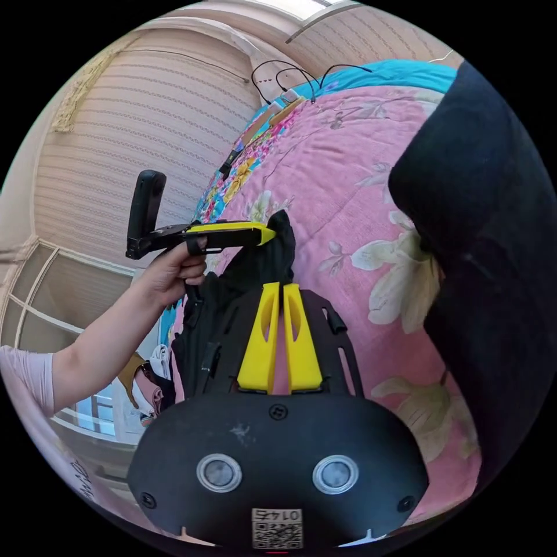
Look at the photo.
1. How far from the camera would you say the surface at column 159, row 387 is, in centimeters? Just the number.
53.4
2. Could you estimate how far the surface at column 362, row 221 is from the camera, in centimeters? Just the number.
14.0
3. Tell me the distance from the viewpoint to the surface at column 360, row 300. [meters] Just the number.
0.122
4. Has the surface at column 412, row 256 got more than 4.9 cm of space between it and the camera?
Yes
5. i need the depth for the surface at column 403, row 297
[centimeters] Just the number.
9.8
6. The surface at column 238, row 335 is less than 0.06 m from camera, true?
No
